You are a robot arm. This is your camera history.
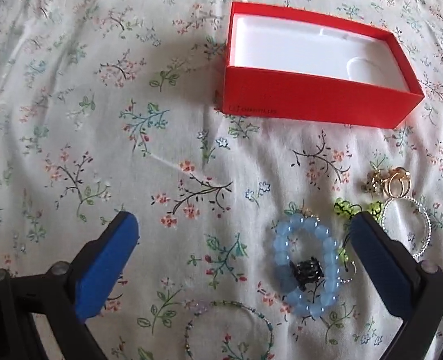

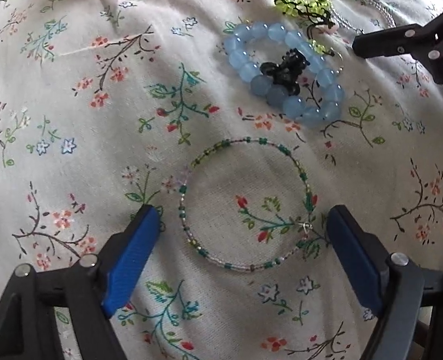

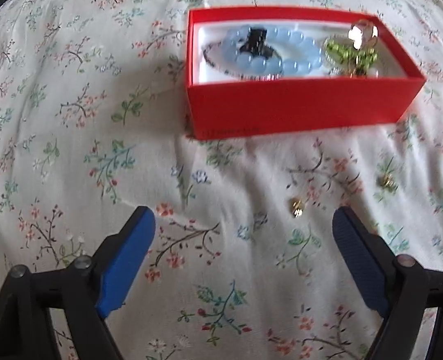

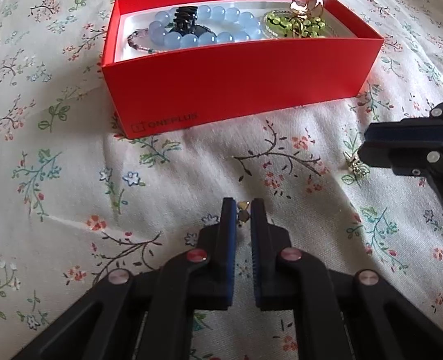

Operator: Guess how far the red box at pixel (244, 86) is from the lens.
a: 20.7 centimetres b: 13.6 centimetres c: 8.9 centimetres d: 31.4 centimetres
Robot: b
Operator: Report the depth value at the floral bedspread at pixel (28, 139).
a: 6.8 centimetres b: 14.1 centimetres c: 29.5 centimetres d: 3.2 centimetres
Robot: b
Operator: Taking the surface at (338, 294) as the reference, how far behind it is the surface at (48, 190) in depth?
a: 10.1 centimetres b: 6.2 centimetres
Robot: b
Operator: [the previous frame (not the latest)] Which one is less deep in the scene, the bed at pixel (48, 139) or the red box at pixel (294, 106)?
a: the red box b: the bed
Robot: a
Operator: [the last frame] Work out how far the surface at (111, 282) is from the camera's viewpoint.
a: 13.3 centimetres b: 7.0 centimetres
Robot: b
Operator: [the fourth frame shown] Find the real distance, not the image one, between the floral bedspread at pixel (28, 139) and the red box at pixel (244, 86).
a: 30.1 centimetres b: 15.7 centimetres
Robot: b
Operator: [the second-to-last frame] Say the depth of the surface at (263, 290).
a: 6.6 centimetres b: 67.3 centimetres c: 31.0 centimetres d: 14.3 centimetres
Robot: d
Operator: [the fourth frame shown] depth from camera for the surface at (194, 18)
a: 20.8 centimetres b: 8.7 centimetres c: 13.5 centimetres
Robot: c
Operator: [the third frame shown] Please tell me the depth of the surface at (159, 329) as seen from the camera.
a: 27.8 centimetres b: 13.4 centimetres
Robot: b
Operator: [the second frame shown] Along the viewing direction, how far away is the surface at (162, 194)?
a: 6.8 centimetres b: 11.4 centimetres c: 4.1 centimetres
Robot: b
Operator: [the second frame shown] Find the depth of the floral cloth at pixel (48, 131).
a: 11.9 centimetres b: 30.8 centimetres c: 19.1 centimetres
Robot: a
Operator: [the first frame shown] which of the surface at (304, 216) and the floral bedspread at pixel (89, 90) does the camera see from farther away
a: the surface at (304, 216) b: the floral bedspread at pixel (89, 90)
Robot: b
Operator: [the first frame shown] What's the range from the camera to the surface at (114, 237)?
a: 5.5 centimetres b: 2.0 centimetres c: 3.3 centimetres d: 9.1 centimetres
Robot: d
